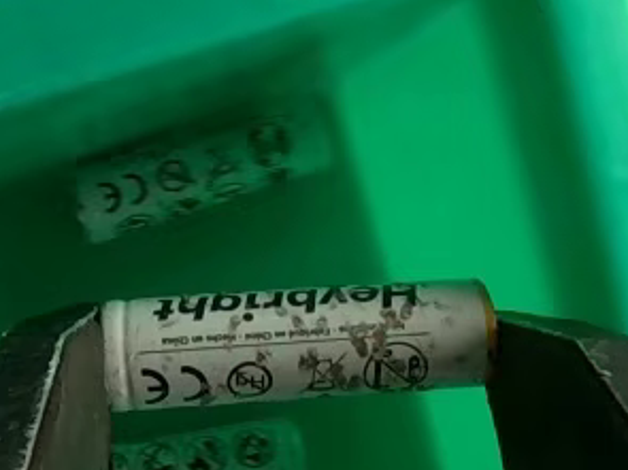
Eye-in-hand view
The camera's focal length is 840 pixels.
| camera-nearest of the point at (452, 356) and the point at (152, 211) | point at (452, 356) |
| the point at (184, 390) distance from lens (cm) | 10 |
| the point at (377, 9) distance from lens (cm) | 10 |
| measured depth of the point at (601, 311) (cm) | 10 |
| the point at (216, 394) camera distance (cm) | 10 |
